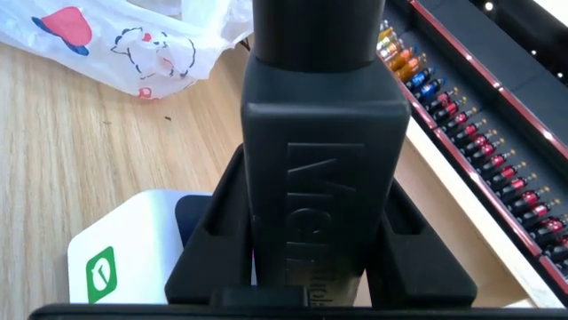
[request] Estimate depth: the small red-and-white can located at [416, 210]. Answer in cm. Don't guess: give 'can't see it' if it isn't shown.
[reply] can't see it
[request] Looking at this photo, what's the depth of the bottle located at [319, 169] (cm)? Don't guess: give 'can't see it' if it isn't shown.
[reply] 6.1cm.
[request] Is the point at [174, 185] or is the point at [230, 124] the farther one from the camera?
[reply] The point at [230, 124].
